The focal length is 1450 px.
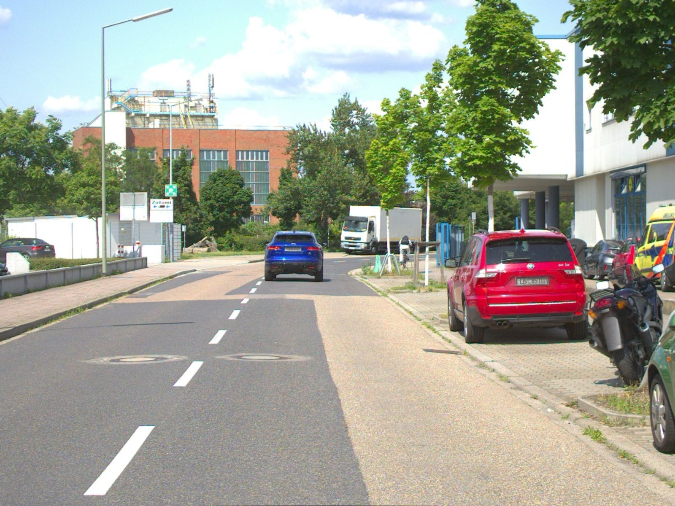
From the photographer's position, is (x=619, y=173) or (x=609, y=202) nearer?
(x=619, y=173)

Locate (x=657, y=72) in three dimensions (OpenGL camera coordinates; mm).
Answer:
(2711, 1522, -12300)

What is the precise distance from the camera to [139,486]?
8.90m

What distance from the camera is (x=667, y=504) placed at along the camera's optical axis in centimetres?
873

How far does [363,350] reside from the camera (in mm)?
20402

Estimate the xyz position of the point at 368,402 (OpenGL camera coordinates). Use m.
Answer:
(0.29, -1.42, -13.86)

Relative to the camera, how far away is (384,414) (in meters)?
12.9

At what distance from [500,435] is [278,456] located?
2.23 metres

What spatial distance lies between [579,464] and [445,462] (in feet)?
3.31

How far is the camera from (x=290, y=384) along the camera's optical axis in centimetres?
1536

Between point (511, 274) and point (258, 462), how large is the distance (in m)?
12.0

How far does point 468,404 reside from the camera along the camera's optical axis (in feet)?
45.7

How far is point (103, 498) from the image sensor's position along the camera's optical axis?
841cm

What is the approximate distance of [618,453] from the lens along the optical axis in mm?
10875

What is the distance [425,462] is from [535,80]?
56.7ft

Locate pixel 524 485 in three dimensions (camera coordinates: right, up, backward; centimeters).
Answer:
(118, -145, -912)

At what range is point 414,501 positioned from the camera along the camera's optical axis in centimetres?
848

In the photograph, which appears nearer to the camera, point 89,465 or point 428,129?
point 89,465

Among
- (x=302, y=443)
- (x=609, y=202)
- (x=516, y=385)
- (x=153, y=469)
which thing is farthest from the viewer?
(x=609, y=202)

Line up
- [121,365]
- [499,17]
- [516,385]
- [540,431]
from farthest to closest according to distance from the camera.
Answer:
[499,17], [121,365], [516,385], [540,431]

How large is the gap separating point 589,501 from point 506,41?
18.1 m

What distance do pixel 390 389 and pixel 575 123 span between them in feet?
173

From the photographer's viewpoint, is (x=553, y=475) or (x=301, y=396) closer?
(x=553, y=475)
